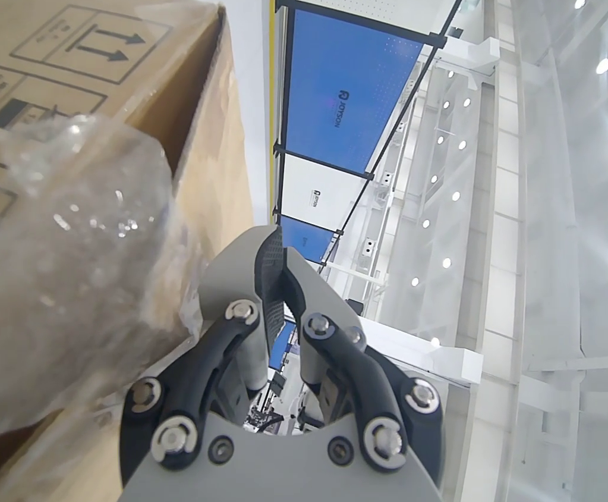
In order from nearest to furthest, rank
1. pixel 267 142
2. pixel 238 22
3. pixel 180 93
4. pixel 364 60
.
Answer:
pixel 180 93 → pixel 238 22 → pixel 364 60 → pixel 267 142

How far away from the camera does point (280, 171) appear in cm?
345.0

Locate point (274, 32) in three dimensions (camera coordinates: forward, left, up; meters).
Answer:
(1.999, 0.210, 1.595)

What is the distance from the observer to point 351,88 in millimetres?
2254

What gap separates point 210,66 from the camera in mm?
101

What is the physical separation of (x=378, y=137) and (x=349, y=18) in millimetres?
975

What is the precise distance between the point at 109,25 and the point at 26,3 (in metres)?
0.04

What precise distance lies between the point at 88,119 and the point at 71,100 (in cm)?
1.1

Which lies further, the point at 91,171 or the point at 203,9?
the point at 203,9

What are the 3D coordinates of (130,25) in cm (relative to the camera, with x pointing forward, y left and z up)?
(8.8, 5.9, 7.8)

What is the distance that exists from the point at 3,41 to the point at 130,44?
0.156ft

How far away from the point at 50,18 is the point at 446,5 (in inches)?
87.39

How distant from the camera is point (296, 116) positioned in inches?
105.55

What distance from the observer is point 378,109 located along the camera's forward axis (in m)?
2.34

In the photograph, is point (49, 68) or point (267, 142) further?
point (267, 142)

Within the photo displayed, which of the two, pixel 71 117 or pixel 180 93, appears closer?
pixel 71 117

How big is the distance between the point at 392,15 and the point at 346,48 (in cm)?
36.7

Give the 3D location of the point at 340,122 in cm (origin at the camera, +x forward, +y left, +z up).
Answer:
(256.5, -33.1, 115.8)

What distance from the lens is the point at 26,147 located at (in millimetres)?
67

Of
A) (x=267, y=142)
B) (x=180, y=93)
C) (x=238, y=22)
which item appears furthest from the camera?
(x=267, y=142)

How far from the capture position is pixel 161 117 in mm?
88

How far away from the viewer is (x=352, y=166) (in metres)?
3.02

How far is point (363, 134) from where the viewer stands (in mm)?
2614
